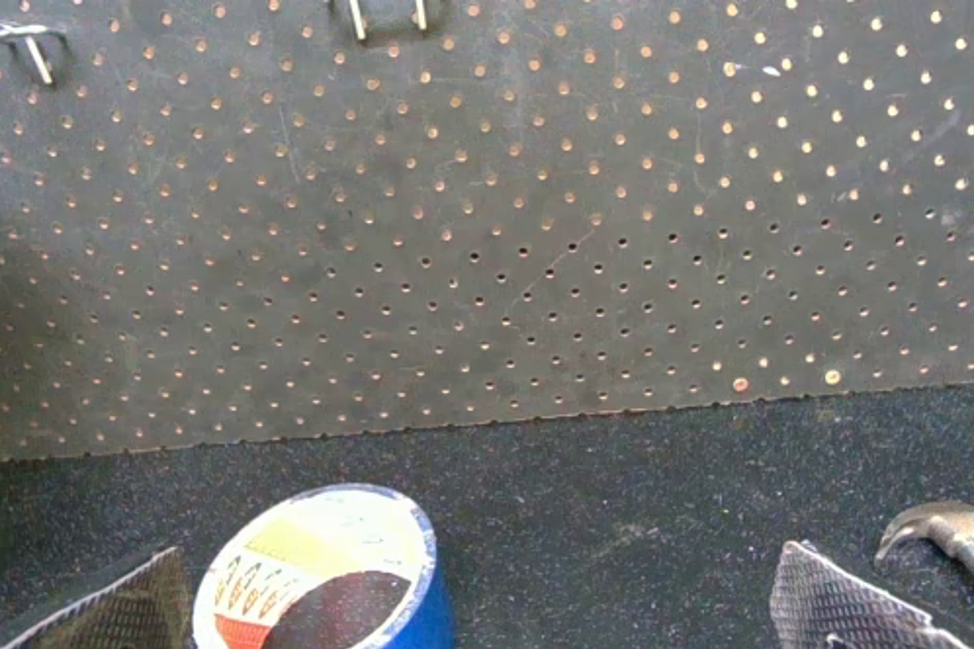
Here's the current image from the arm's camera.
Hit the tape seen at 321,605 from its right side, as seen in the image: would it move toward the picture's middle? No
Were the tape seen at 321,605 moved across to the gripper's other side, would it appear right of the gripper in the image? Yes
